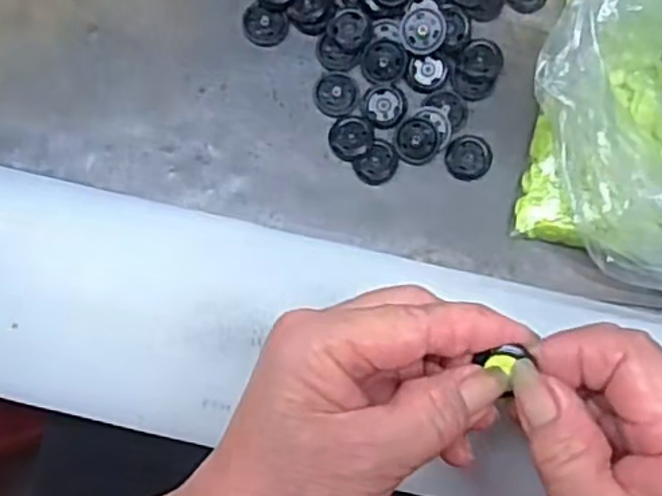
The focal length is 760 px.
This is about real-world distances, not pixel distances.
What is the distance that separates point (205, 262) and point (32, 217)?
0.252 ft

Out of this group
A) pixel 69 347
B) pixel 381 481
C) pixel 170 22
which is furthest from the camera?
pixel 170 22

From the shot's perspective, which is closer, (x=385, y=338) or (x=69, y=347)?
(x=385, y=338)

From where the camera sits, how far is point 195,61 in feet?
1.124

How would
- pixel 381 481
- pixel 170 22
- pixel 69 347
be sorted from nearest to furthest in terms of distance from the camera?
1. pixel 381 481
2. pixel 69 347
3. pixel 170 22

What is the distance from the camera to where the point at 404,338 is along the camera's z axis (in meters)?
0.230

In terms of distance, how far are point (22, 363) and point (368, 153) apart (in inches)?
6.69

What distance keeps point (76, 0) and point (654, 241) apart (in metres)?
0.273

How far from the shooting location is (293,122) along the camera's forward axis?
0.341 meters

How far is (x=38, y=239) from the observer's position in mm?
321

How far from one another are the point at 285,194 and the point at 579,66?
13.0 centimetres

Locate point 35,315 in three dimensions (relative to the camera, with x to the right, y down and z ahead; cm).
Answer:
(-12.3, 2.8, 31.5)

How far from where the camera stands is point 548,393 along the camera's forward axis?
238 millimetres

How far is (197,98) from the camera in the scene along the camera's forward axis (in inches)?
13.39

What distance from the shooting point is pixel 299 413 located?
22.0cm

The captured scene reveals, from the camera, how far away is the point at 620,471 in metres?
0.229

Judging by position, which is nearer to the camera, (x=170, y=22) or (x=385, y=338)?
(x=385, y=338)

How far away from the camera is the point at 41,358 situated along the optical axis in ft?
1.019

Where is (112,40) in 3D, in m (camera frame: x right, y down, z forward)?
(-0.098, -0.093, 0.343)

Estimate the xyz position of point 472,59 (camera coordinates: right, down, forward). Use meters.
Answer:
(0.063, -0.084, 0.342)

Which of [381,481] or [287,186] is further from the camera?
[287,186]

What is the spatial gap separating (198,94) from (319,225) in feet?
0.263
